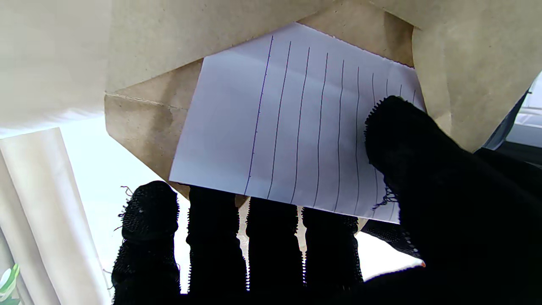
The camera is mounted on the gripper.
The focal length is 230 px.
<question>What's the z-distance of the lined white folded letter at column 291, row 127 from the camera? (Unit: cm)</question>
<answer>approximately 11.1 centimeters</answer>
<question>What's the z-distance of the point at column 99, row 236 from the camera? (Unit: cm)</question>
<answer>approximately 41.6 centimeters</answer>
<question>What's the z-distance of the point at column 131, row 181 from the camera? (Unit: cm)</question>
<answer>approximately 41.7 centimeters</answer>
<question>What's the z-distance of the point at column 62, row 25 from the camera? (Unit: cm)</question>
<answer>approximately 33.2 centimeters</answer>
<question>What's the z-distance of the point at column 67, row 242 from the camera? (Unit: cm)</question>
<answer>approximately 39.6 centimeters</answer>
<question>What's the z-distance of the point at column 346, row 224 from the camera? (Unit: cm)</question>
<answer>approximately 11.5 centimeters</answer>
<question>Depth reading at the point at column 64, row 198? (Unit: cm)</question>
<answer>approximately 38.3 centimeters</answer>
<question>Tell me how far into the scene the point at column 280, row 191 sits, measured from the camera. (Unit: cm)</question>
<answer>approximately 10.8 centimeters</answer>
